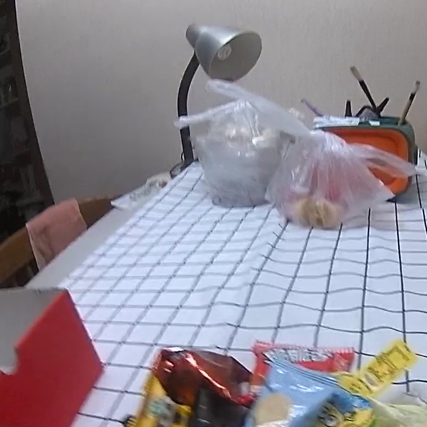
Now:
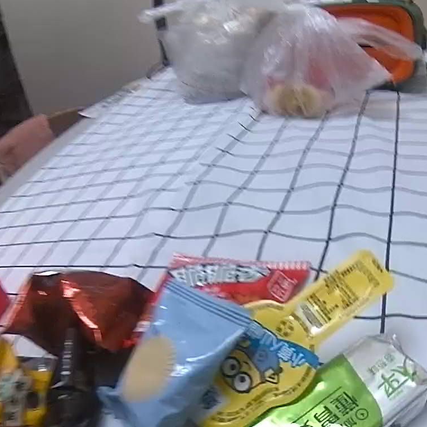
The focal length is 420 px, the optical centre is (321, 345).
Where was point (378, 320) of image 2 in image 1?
[404, 384]
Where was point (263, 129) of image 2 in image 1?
[292, 237]
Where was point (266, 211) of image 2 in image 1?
[313, 309]
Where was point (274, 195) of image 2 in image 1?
[315, 296]
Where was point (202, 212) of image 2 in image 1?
[262, 309]
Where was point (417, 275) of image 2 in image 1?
[426, 354]
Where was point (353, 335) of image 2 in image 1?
[392, 392]
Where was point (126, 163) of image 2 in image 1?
[178, 259]
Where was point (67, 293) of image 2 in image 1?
[193, 364]
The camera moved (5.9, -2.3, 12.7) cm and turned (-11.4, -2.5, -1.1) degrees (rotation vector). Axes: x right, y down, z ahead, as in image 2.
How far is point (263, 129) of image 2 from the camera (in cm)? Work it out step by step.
Same point in image 1: (292, 237)
Lens distortion: too large to triangulate
Depth ~ 47.1 cm
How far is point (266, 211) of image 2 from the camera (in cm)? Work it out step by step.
Same point in image 1: (313, 309)
Lens distortion: too large to triangulate
Depth ~ 34.0 cm
